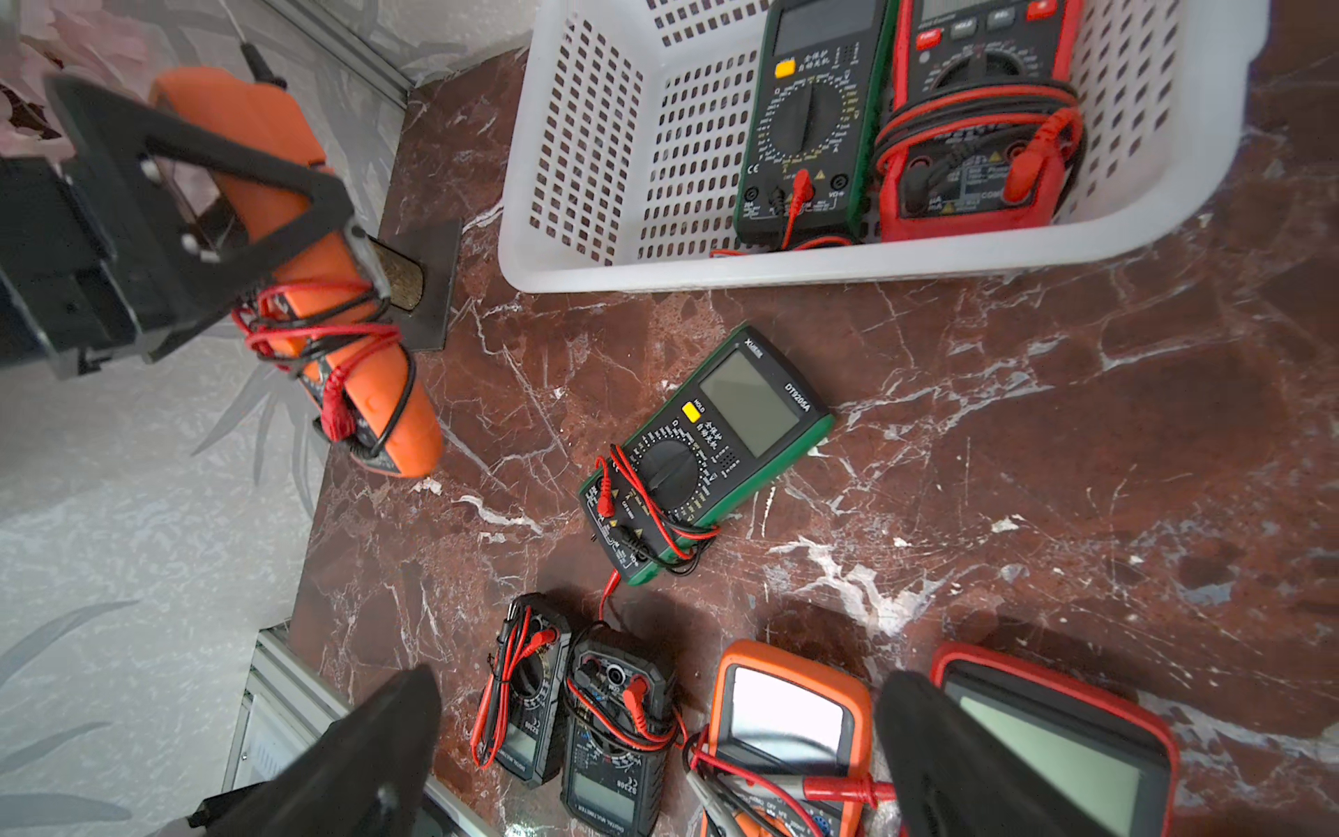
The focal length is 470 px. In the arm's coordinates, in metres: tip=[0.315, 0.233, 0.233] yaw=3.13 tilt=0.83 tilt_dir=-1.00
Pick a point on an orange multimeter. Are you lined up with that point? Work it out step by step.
Orange multimeter: at (792, 713)
Spot straight below the gripper: (847, 581)
Error right in the image ≈ -0.023 m
Error up in the image ≈ -0.060 m
Image right, in the arm's axes = (cos(yaw), sin(yaw)) = (cos(3.13), sin(3.13)) = (-1.000, 0.012)
Image up, in the arm's axes = (-sin(yaw), cos(yaw)) = (-0.012, -1.000)
Move = error right * image right + error up * image up = -0.023 * (-1.000, 0.012) + (-0.060) * (-0.012, -1.000) = (0.024, 0.060) m
New position = tip + move = (0.315, 0.233) + (0.024, 0.060) = (0.339, 0.293) m
Distance to move = sqrt(0.024^2 + 0.060^2) = 0.065 m
Lined up (within 0.02 m)? 0.065 >= 0.02, so no
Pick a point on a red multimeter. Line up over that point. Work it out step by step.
Red multimeter: at (1099, 745)
Spot straight below the gripper: (847, 581)
Error right in the image ≈ 0.102 m
Error up in the image ≈ -0.053 m
Image right, in the arm's axes = (cos(yaw), sin(yaw)) = (cos(3.13), sin(3.13)) = (-1.000, 0.012)
Image up, in the arm's axes = (-sin(yaw), cos(yaw)) = (-0.012, -1.000)
Move = error right * image right + error up * image up = 0.102 * (-1.000, 0.012) + (-0.053) * (-0.012, -1.000) = (-0.101, 0.054) m
New position = tip + move = (0.315, 0.233) + (-0.101, 0.054) = (0.214, 0.287) m
Distance to move = sqrt((-0.101)^2 + 0.054^2) = 0.115 m
Lined up before the move (within 0.02 m)? 0.115 >= 0.02, so no
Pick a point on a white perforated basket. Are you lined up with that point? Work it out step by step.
White perforated basket: at (630, 137)
Spot straight below the gripper: (847, 581)
Error right in the image ≈ -0.144 m
Error up in the image ≈ 0.325 m
Image right, in the arm's axes = (cos(yaw), sin(yaw)) = (cos(3.13), sin(3.13)) = (-1.000, 0.012)
Image up, in the arm's axes = (-sin(yaw), cos(yaw)) = (-0.012, -1.000)
Move = error right * image right + error up * image up = -0.144 * (-1.000, 0.012) + 0.325 * (-0.012, -1.000) = (0.140, -0.327) m
New position = tip + move = (0.315, 0.233) + (0.140, -0.327) = (0.455, -0.094) m
Distance to move = sqrt(0.140^2 + (-0.327)^2) = 0.356 m
Lined up (within 0.02 m)? 0.356 >= 0.02, so no
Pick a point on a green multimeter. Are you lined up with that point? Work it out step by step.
Green multimeter: at (746, 416)
Spot straight below the gripper: (847, 581)
Error right in the image ≈ -0.049 m
Error up in the image ≈ 0.094 m
Image right, in the arm's axes = (cos(yaw), sin(yaw)) = (cos(3.13), sin(3.13)) = (-1.000, 0.012)
Image up, in the arm's axes = (-sin(yaw), cos(yaw)) = (-0.012, -1.000)
Move = error right * image right + error up * image up = -0.049 * (-1.000, 0.012) + 0.094 * (-0.012, -1.000) = (0.048, -0.095) m
New position = tip + move = (0.315, 0.233) + (0.048, -0.095) = (0.363, 0.138) m
Distance to move = sqrt(0.048^2 + (-0.095)^2) = 0.106 m
Lined up (within 0.02 m)? 0.106 >= 0.02, so no
